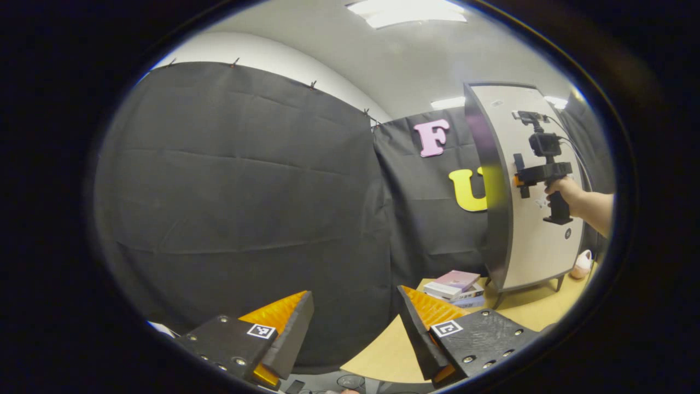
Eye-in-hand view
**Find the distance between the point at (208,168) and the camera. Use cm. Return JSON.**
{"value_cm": 48.7}

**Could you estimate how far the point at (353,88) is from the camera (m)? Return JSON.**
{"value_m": 2.198}

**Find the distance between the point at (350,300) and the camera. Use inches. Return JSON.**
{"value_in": 34.0}

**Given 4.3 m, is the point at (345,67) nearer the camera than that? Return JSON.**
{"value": true}

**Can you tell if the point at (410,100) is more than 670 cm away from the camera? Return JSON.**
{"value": false}

